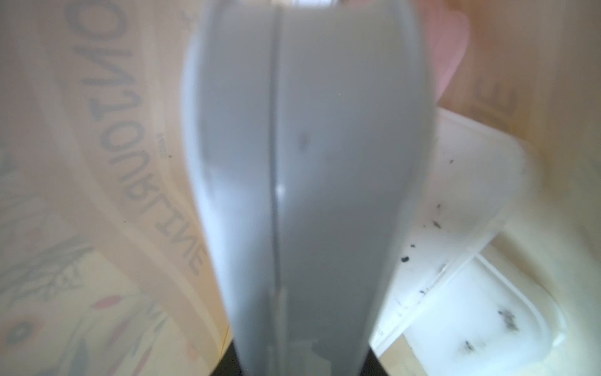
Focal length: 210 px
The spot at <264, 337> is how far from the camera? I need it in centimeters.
~6.9 centimeters
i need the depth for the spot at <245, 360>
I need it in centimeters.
~6.1 centimeters
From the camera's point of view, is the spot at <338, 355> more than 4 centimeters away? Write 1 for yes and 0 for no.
1
